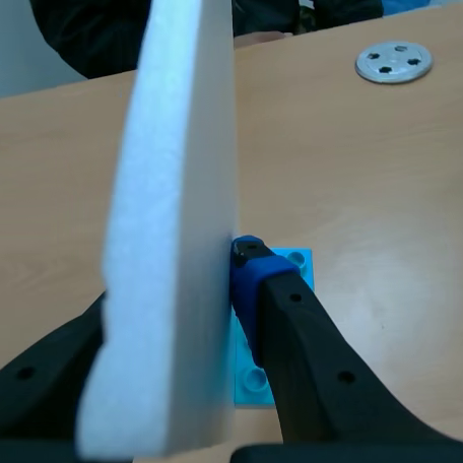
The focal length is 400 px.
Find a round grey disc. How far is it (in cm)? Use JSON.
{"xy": [395, 61], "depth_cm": 40.6}
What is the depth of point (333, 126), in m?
0.38
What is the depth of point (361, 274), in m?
0.28
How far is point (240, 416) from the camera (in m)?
0.24
